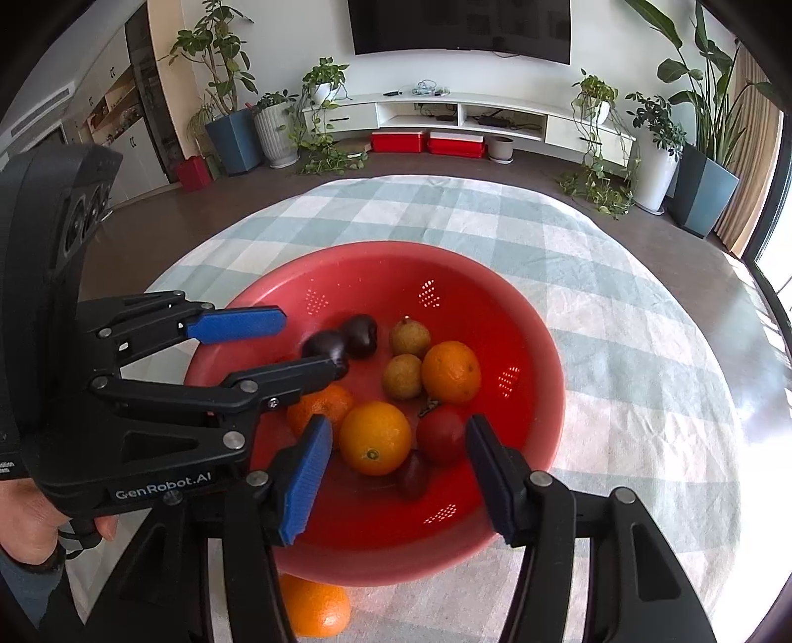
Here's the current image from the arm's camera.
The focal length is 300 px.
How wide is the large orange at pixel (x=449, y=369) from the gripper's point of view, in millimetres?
Close to 33 millimetres.

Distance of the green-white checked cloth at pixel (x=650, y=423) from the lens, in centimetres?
15.2 centimetres, roughly.

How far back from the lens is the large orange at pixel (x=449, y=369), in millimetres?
The depth is 159 millimetres.

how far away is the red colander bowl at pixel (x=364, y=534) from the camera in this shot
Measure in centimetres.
Close to 11.2 centimetres.

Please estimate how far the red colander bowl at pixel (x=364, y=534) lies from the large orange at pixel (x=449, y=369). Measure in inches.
About 3.7 inches apart.

